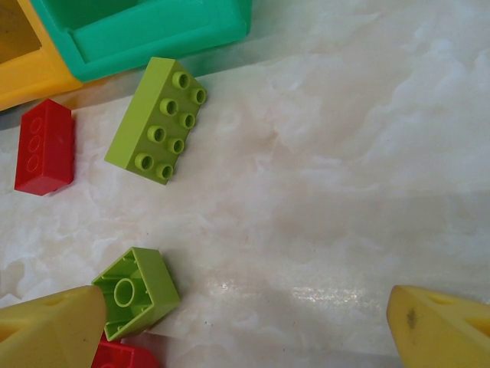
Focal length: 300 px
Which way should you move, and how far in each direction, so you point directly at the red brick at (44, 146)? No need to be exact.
138 millimetres left / 9 millimetres up.
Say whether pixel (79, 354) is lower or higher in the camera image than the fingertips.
Lower.
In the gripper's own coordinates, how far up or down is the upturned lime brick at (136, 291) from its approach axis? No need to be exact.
33 millimetres down.
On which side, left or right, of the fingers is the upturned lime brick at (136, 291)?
Left.
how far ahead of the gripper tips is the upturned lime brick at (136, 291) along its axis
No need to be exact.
37 millimetres.
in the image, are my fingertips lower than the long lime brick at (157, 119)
Yes.
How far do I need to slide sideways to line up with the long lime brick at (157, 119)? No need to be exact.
47 millimetres left.
